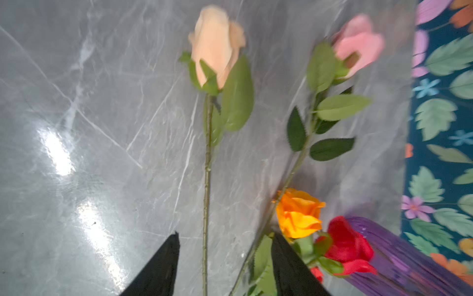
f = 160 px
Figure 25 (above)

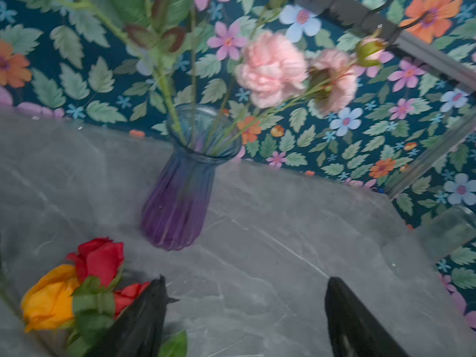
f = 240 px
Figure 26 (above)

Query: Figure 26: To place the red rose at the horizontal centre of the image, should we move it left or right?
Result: Right
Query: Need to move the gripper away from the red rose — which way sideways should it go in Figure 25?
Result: Left
